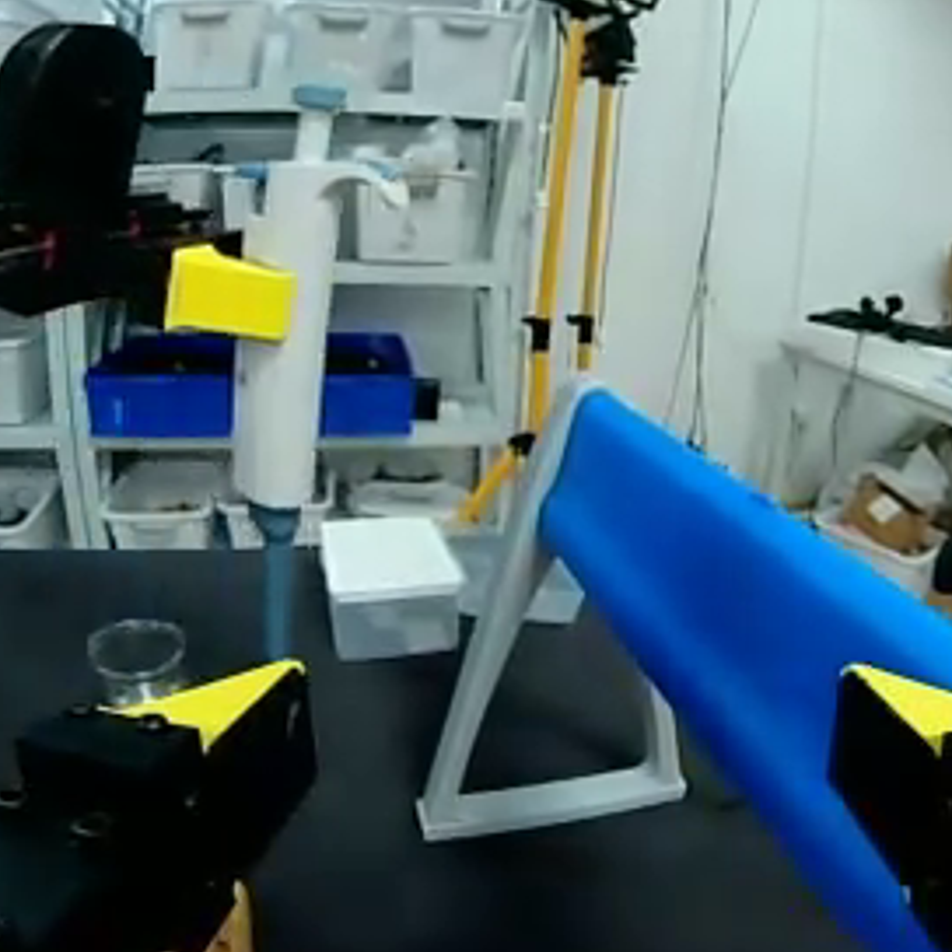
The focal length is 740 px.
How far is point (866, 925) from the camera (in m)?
0.122
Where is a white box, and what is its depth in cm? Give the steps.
Position in the image: (390, 568)
Endpoints: (326, 593), (459, 581)
Size in the image = sqrt((459 - 326)^2 + (593 - 581)^2) = 134 px
Physical size: about 10.3 cm
Distance = focal length * physical size / size in the image = 740 * 10.3 / 134 = 56.9 cm
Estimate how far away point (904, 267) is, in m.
2.961
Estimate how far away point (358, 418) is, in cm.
174.8
